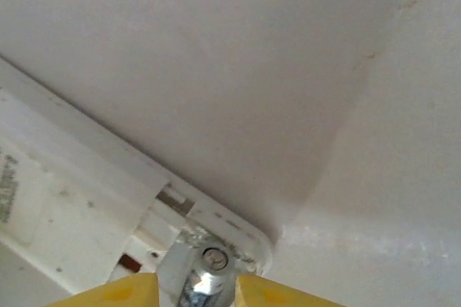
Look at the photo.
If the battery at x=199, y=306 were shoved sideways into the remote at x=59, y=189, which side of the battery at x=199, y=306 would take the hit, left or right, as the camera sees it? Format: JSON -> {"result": "left"}
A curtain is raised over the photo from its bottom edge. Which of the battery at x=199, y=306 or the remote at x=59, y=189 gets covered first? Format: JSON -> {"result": "the battery"}
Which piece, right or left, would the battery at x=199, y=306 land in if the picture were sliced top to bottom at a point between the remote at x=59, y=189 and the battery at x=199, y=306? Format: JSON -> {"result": "right"}
